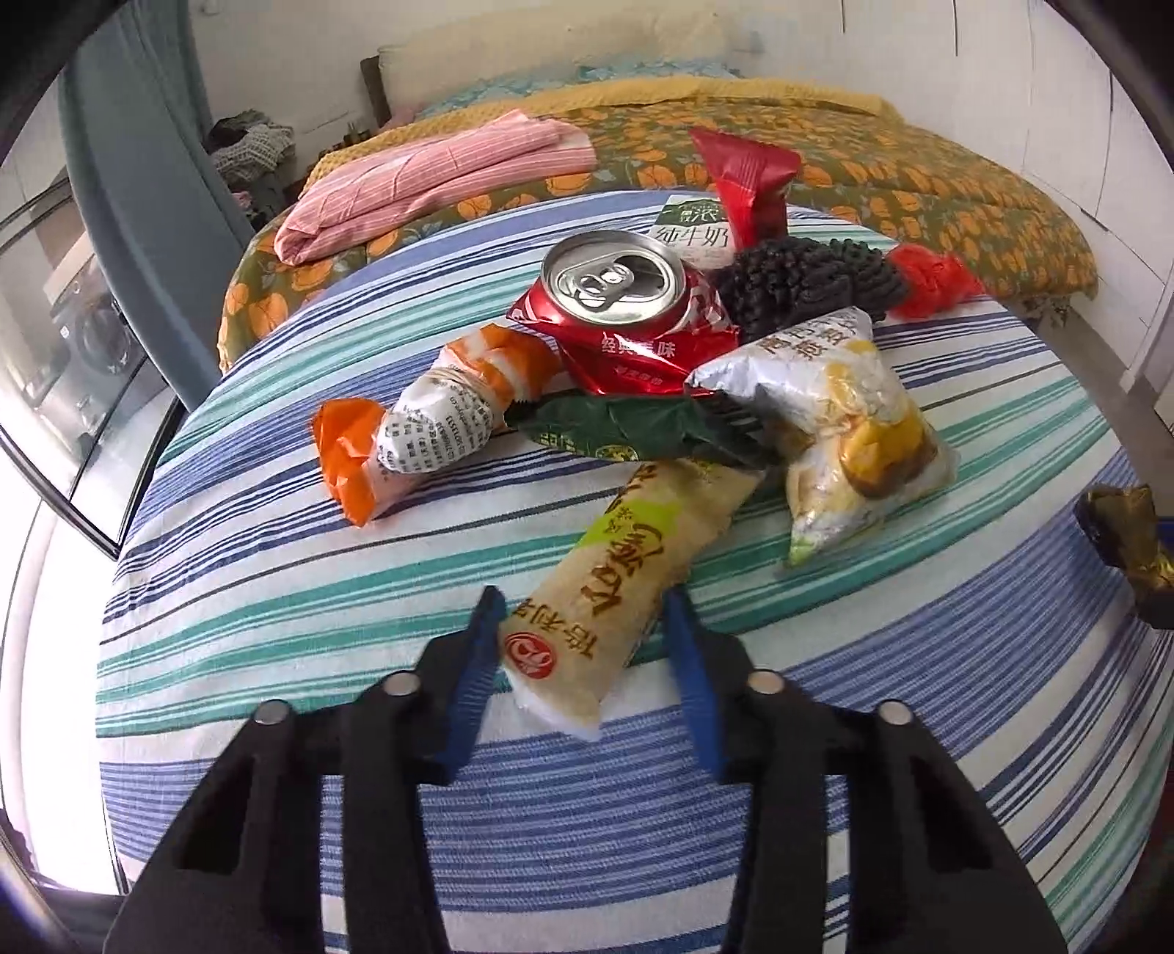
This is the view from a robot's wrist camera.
Width of the dark green foil packet near [588, 425] please. (in centimeters)
Answer: 2.0 cm
Which is more close to camera, the dark green foil packet near [588, 425] or the yellow snack packet near [569, 641]?
Answer: the yellow snack packet
Tell me the distance from the camera to the red bag near [752, 173]. (in centimeters)
Answer: 12.5 cm
How long is the dark green foil packet near [588, 425] in actual size (centimeters)?
Answer: 7.6 cm
